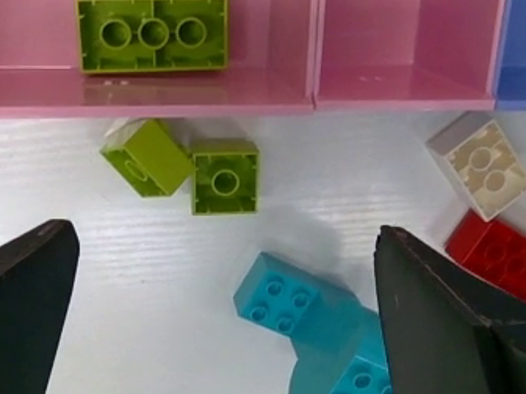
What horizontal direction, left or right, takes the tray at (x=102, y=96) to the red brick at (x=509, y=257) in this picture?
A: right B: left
A

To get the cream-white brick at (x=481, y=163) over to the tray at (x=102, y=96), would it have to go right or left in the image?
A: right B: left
B

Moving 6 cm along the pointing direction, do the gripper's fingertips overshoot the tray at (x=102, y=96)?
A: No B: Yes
A

